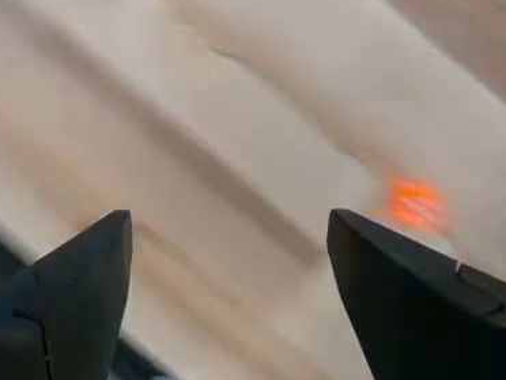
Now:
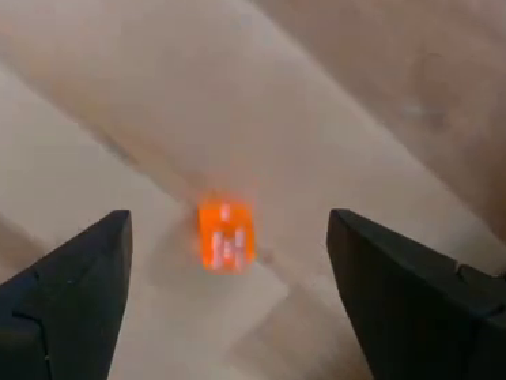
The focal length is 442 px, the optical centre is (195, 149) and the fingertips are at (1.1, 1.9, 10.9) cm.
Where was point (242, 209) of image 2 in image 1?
[428, 188]
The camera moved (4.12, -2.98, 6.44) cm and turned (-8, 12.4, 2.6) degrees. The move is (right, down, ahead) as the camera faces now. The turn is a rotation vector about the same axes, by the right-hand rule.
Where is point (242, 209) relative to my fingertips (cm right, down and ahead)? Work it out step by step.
Same point in image 1: (428, 188)
Lens distortion: small
Without the rotation = (428, 188) rotated by (8, -12.4, -2.6) degrees = (317, 118)
Disparity in y = 118 - 209 = -91 px
Pixels from centre = 118 - 149 = -31 px
Depth = (focal length * move down - pixels from centre * move ahead) / disparity = (442 * (-2.98) - (-31) * 6.44) / (-91) = (-1317.16 - (-199.64)) / (-91) = -1117.52 / (-91) = 12.3 cm
Right of the camera = (x - centre x) * depth / focal length = (242 - 195) * 12.3 / 442 = 1.3 cm
Down from the camera = (y - centre y) * depth / focal length = (209 - 149) * 12.3 / 442 = 1.7 cm
Offset = (right, down, depth) - fingertips = (1.3, 1.7, 12.3) - (1.1, 1.9, 10.9) = (0.2, -0.2, 1.4) cm
Is that point where the fingertips would close? maybe
